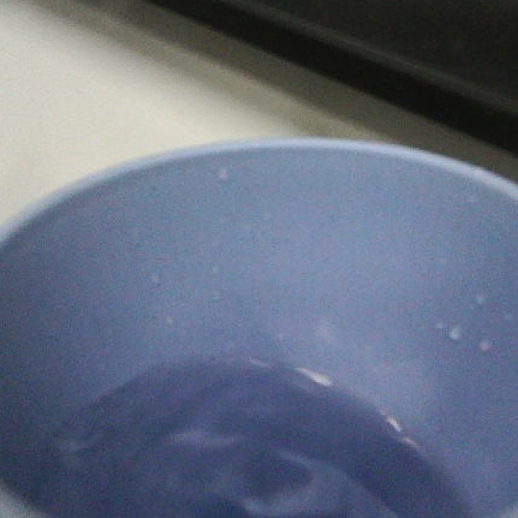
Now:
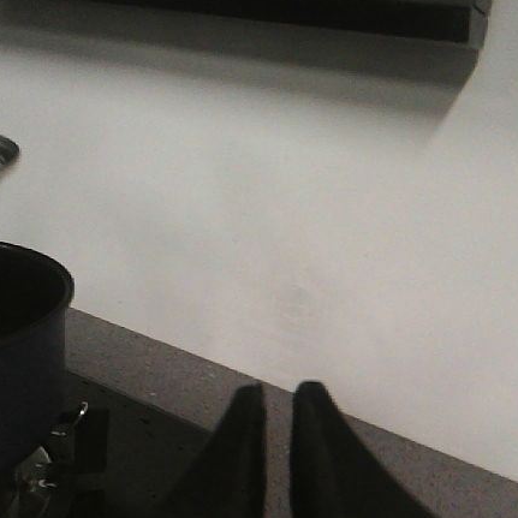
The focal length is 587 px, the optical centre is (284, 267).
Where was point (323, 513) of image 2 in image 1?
on the gripper
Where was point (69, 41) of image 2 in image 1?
[185, 60]
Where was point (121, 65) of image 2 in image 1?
[240, 103]
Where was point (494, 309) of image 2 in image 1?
out of view
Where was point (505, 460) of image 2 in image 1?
out of view
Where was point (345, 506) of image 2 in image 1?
on the gripper
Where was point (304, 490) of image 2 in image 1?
on the gripper
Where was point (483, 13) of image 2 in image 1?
out of view
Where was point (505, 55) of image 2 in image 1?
out of view
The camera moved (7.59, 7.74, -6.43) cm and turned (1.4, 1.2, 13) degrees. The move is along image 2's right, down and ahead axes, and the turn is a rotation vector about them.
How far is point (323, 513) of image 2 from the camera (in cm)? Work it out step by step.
Same point in image 1: it moves with the camera, so can't triangulate
Estimated depth ≈ 7.3 cm
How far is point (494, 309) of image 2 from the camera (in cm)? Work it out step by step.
Same point in image 1: out of view, so can't triangulate
Estimated depth ≈ 43.7 cm
